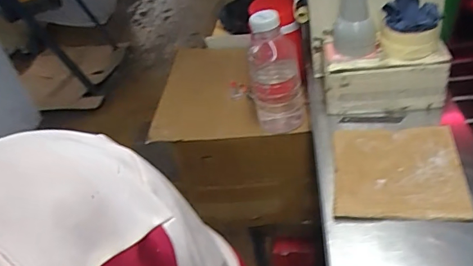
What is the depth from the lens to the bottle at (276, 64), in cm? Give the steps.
Opposite edges: (263, 9), (284, 132)
True size across the line of sight ≈ 22.8 cm
Apparent size = √((284 - 263)² + (132 - 9)²) = 125 px
Focal length ≈ 430 px
Depth = focal length · true size / apparent size = 430 · 22.8 / 125 = 78.4 cm
